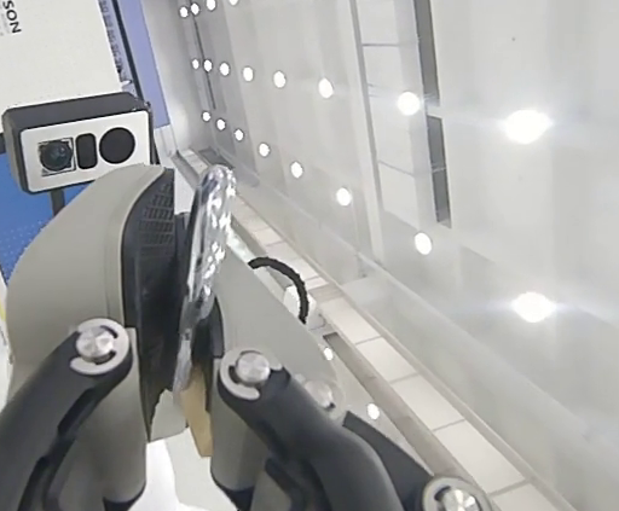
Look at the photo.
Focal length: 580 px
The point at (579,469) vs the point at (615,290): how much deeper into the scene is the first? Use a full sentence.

The front-to-back separation from the point at (615,290) back to the point at (579,469) is 1.3 m.

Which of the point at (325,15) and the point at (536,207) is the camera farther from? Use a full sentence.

Between the point at (536,207) and the point at (325,15), the one that lies farther from the camera is the point at (325,15).

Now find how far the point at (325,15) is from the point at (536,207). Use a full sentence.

Measured in 3D, the distance from the point at (536,207) to the point at (325,15) is 4.5 m.

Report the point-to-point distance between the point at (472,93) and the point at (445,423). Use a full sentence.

The point at (445,423) lies at a distance from the point at (472,93) of about 4.9 m.

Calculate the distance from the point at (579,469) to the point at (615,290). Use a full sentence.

The point at (579,469) and the point at (615,290) sit about 2.8 m from each other.

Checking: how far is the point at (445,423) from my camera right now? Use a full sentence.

Looking through the camera, the point at (445,423) is about 9.5 m away.

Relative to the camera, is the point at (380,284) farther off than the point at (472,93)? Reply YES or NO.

YES

